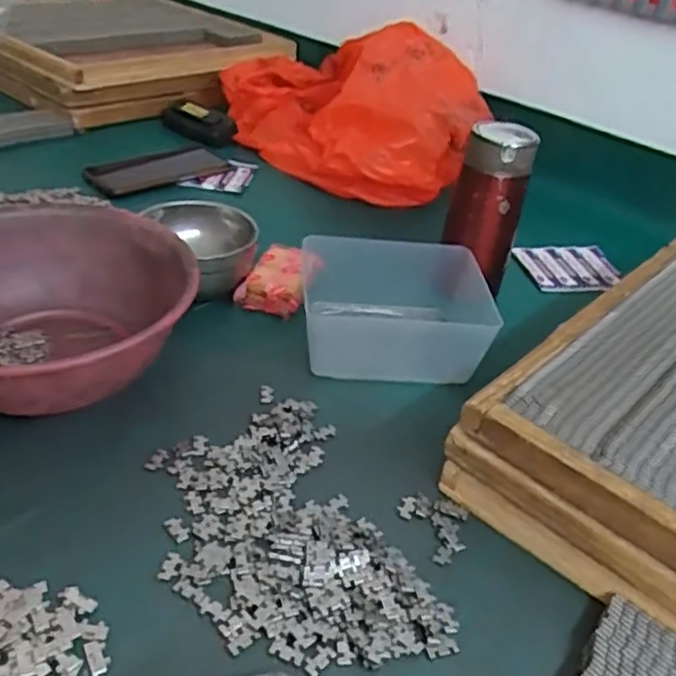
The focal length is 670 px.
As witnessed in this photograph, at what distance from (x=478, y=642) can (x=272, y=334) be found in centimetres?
30.7

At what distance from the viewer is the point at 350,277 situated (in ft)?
2.052

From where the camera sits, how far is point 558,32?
85.3 cm

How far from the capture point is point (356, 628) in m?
0.357

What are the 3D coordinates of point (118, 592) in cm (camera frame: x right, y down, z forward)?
(-12.0, 13.9, 36.7)

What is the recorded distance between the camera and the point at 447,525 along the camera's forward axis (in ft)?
1.395

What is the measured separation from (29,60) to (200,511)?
836 millimetres

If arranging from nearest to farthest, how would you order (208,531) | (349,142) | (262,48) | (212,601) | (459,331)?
(212,601)
(208,531)
(459,331)
(349,142)
(262,48)

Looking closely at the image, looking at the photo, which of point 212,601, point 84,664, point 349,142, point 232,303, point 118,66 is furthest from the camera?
point 118,66

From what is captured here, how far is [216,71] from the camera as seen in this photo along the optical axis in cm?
102.4

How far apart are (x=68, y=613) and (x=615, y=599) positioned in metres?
0.300

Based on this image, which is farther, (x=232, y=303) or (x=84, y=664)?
(x=232, y=303)

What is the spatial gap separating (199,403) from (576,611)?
292mm

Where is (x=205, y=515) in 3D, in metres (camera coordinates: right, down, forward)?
(-0.081, 0.109, 0.413)

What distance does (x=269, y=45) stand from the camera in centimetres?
108.7

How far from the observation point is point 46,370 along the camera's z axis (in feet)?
1.312

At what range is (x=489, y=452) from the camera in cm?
41.0

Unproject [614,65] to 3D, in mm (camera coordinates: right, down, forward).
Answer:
(335, -331, 816)

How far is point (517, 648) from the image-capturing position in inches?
14.39

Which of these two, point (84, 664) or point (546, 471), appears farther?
point (546, 471)

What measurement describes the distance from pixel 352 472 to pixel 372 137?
0.474 meters

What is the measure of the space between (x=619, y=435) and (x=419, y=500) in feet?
0.427
